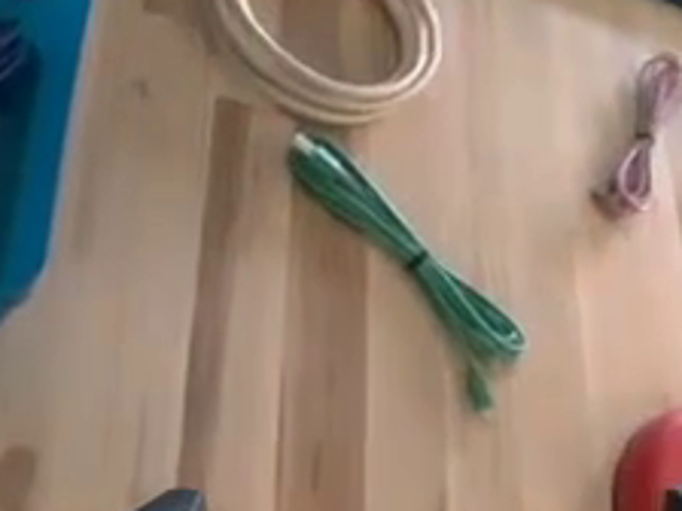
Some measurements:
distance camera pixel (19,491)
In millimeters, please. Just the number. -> 382
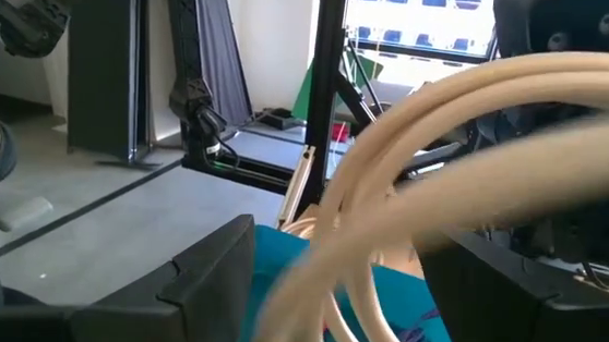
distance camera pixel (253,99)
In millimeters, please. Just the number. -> 3718
